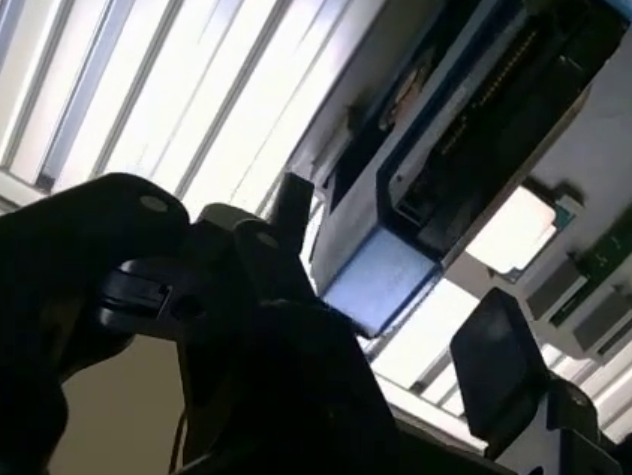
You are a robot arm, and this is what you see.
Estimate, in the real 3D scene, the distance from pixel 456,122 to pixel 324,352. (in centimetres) The segment joining pixel 456,122 and pixel 324,352 has a length of 8cm.
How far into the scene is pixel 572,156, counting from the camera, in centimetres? The depth of pixel 572,156 is 28cm.
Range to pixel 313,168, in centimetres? The distance from the camera to pixel 313,168 is 29cm.
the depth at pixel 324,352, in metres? Seen from the camera, pixel 324,352 lies at a depth of 0.09m.
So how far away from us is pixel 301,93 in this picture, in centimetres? Along the camera's viewing axis, pixel 301,93 is 29cm out.
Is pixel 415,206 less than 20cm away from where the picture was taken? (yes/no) yes
